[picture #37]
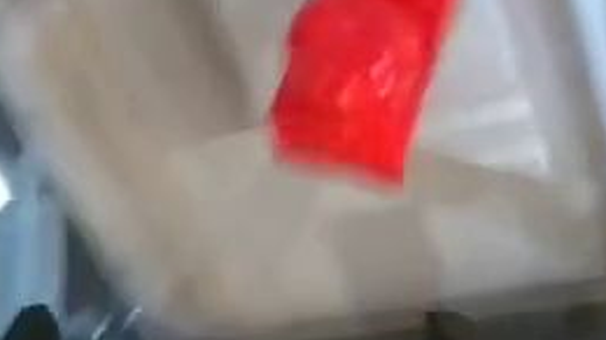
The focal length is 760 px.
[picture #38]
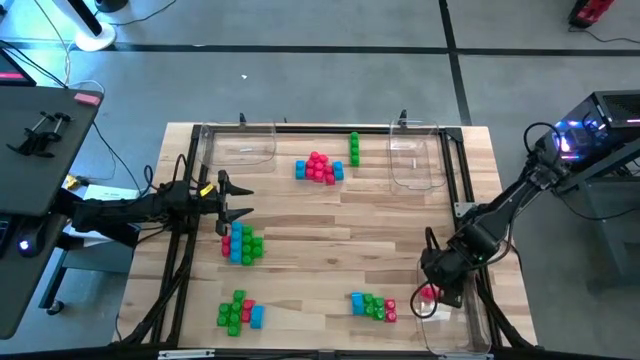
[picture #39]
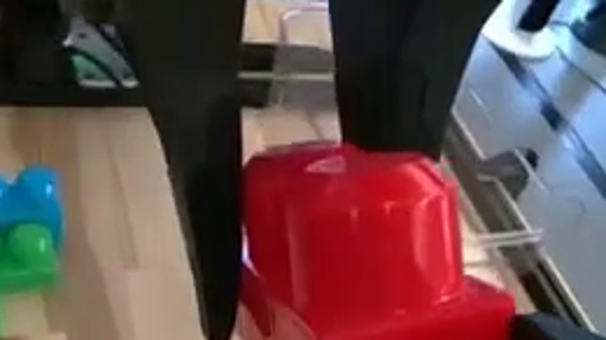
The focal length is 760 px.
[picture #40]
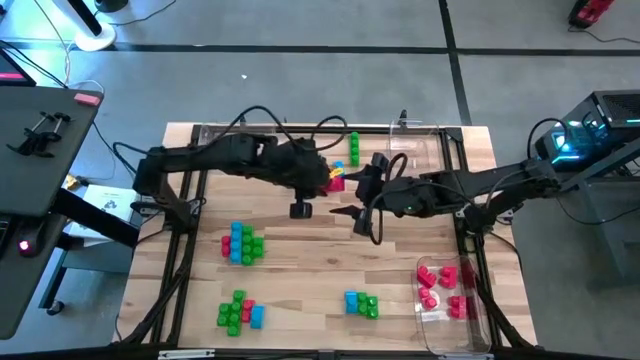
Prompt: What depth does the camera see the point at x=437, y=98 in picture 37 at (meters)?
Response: 0.226 m

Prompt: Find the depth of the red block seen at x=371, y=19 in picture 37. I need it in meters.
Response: 0.169 m

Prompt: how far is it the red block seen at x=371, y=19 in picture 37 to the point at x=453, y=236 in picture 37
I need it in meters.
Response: 0.101 m

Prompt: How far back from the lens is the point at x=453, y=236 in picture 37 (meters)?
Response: 0.248 m

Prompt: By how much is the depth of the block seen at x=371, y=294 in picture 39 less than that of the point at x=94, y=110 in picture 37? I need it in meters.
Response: 0.152 m

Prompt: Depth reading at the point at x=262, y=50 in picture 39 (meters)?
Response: 0.730 m

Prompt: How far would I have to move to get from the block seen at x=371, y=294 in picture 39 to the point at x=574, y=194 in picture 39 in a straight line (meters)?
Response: 2.265 m

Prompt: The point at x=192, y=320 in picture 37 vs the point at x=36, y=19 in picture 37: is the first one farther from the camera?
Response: yep

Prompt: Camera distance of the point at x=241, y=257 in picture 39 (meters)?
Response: 0.144 m

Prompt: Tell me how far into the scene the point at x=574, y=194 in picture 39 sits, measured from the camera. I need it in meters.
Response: 2.239 m

